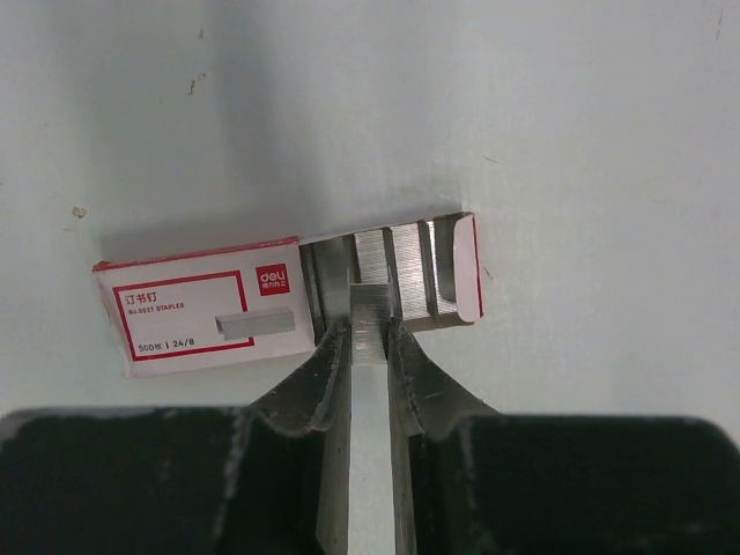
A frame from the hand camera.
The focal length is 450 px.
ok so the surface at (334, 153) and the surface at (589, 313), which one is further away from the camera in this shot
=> The surface at (589, 313) is farther.
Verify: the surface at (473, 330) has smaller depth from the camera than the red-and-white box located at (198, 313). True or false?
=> false
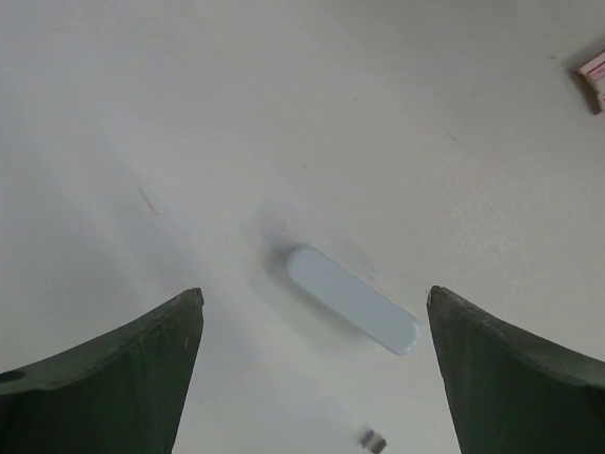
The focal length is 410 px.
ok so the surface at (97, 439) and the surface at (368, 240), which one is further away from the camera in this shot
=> The surface at (368, 240) is farther.
